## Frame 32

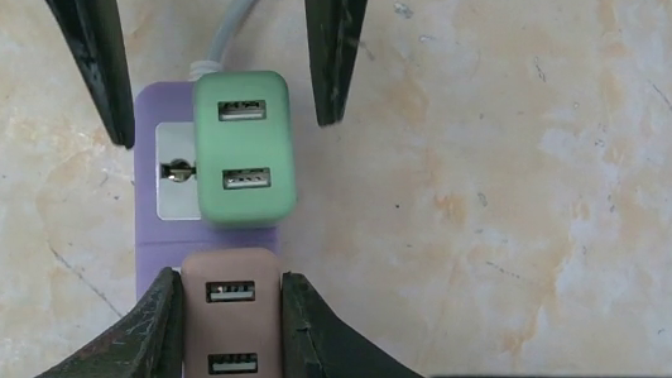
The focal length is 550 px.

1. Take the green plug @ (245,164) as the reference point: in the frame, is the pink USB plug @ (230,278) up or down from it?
down
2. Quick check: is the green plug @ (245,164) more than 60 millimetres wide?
no
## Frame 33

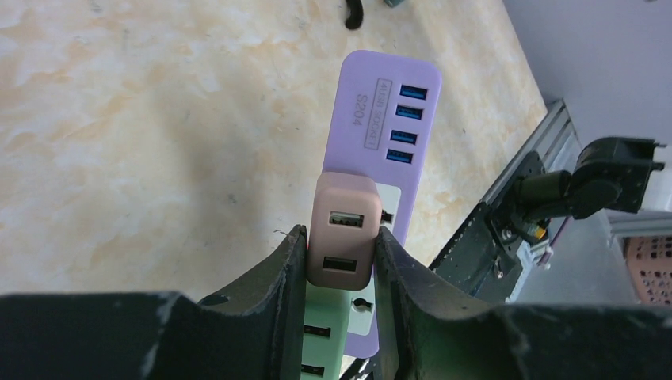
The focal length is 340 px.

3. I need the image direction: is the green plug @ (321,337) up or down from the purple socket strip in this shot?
down
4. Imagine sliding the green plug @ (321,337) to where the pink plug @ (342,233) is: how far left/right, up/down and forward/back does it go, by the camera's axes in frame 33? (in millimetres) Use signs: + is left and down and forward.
-9, -46, -18
